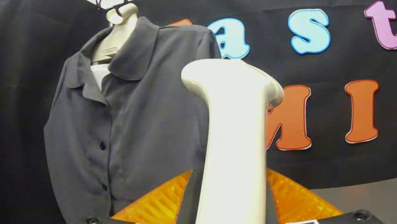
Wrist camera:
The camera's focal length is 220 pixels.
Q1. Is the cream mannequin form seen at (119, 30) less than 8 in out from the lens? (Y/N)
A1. N.

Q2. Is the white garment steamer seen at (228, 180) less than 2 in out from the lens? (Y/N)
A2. N.

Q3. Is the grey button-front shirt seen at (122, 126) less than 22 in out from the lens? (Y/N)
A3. Y.

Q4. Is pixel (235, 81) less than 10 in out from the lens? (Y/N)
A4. Y.

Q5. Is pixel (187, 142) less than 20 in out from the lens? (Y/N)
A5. Y.

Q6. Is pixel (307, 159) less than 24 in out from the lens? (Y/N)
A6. N.

